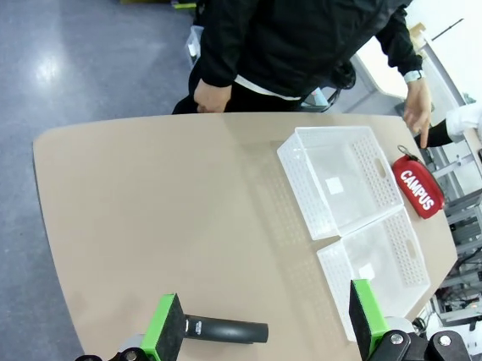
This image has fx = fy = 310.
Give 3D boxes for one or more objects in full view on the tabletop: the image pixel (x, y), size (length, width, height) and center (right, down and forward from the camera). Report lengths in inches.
black cylinder: [202, 328]; [4.4, 1.2, 2.2]; [-1.0, 8.0, 14.9] in

